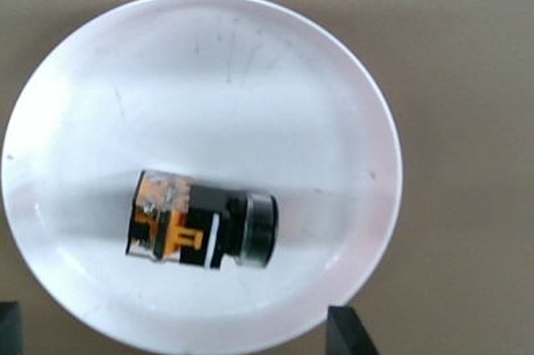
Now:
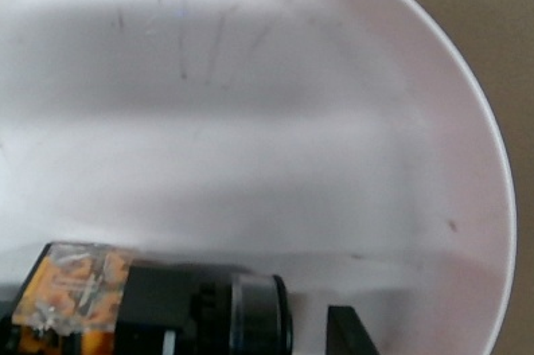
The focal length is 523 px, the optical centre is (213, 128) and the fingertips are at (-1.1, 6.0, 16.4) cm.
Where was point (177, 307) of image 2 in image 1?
[219, 203]
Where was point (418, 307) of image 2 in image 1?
[351, 220]
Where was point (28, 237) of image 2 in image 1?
[130, 166]
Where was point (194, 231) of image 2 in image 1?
[225, 169]
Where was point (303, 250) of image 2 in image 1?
[286, 184]
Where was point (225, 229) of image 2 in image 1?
[242, 168]
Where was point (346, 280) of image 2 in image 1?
[311, 203]
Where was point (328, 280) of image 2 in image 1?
[300, 202]
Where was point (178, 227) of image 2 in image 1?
[215, 166]
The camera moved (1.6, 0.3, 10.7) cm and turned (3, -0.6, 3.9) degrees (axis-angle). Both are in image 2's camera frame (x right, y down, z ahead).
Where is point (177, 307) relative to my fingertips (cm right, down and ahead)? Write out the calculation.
Match in image 1: (219, 203)
Lens distortion: small
Corrected for the turn = (219, 203) rotated by (-3, 0.6, -3.9) degrees = (231, 230)
Shift in y = 230 - 307 = -77 px
Pixels from centre = 230 - 128 = 102 px
Depth = (focal length × move down - pixels from centre × move ahead) / shift = (523 × 0.3 - 102 × 10.7) / (-77) = (156.9 - 1091.4) / (-77) = -934.5 / (-77) = 12.1 cm
Right of the camera = (x - centre x) × depth / focal length = (177 - 213) × 12.1 / 523 = -0.8 cm
Down from the camera = (y - centre y) × depth / focal length = (307 - 128) × 12.1 / 523 = 4.1 cm
Offset = (right, down, depth) - fingertips = (-0.8, 4.1, 12.1) - (-1.1, 6.0, 16.4) = (0.3, -1.9, -4.3) cm
If I closed now, would that point be between the fingertips? no
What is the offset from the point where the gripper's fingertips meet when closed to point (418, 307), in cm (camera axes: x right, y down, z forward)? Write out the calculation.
Match in image 1: (351, 220)
Lens distortion: small
Corrected for the turn = (351, 220) rotated by (-3, 0.6, -3.9) degrees = (365, 239)
Shift in y = 239 - 307 = -68 px
Pixels from centre = 239 - 128 = 111 px
Depth = (focal length × move down - pixels from centre × move ahead) / shift = (523 × 0.3 - 111 × 10.7) / (-68) = (156.9 - 1187.7) / (-68) = -1030.8 / (-68) = 15.2 cm
Right of the camera = (x - centre x) × depth / focal length = (418 - 213) × 15.2 / 523 = 6.0 cm
Down from the camera = (y - centre y) × depth / focal length = (307 - 128) × 15.2 / 523 = 5.2 cm
Offset = (right, down, depth) - fingertips = (6.0, 5.2, 15.2) - (-1.1, 6.0, 16.4) = (7.1, -0.8, -1.2) cm
If I closed now, would that point be between the fingertips? no
